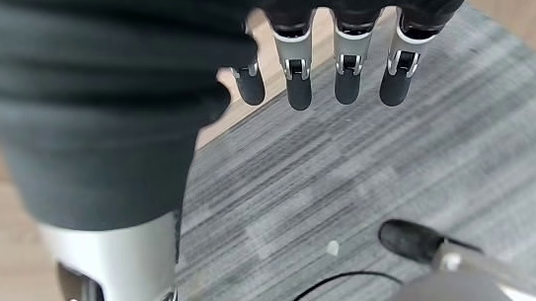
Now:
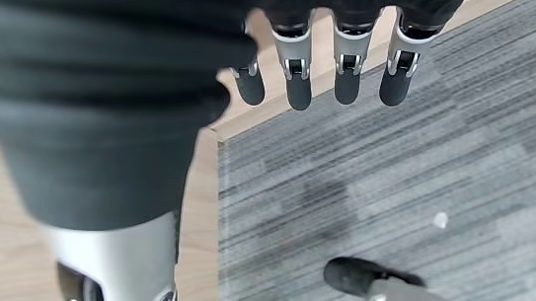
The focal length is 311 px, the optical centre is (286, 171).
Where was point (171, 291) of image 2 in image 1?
on the gripper
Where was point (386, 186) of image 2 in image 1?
[281, 222]
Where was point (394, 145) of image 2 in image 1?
[283, 181]
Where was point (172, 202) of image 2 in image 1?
on the gripper
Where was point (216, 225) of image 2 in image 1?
hidden
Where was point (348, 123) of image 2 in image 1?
[241, 165]
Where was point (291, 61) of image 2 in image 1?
on the gripper
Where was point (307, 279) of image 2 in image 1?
out of view
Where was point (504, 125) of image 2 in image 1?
[376, 151]
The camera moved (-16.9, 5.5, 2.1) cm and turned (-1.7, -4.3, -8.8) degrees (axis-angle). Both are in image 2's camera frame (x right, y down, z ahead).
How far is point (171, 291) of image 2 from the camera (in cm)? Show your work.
In image 1: it moves with the camera, so can't triangulate
Depth ≈ 7.8 cm
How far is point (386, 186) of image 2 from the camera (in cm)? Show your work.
In image 1: (281, 222)
Lens distortion: small
Without the rotation = (281, 222) rotated by (1.7, 4.3, 8.8) degrees = (297, 213)
Parallax in x = 297 − 386 = -89 px
Pixels from centre = 297 − 286 = 11 px
Depth = (focal length × move right − pixels from centre × move ahead) / parallax = (311 × (-16.9) − 11 × 2.1) / (-89) = (-5255.9 − 23.1) / (-89) = -5279 / (-89) = 59.3 cm
